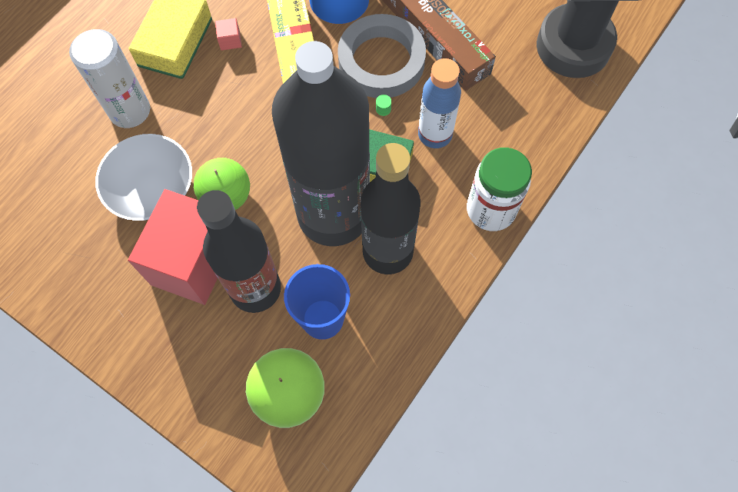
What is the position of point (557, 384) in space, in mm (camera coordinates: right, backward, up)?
(447, -1724, -329)

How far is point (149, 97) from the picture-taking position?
93.2cm

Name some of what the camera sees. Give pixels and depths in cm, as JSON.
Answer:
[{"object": "cube", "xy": [228, 34], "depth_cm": 93.3}, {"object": "bottle", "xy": [390, 212], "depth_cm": 69.7}]

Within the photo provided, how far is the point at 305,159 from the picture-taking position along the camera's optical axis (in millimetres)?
658

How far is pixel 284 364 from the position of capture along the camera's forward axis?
0.734 metres

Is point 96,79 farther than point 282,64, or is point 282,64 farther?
point 282,64

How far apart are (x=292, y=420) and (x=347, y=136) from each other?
0.294m

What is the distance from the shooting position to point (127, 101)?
2.838ft

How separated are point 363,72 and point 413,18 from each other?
0.330ft

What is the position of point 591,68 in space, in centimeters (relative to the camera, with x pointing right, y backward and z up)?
(28.1, -91.9, 22.4)

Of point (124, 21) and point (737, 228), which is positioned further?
point (737, 228)

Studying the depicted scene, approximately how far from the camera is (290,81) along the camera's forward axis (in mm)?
620

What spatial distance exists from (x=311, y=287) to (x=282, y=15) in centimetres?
36.9

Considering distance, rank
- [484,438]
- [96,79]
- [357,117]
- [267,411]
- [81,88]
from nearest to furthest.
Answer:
[357,117]
[267,411]
[96,79]
[81,88]
[484,438]

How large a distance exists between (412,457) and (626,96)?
1136 mm

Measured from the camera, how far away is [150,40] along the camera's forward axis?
3.008 ft

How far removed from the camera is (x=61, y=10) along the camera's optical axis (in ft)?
3.220

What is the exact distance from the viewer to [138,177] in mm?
886
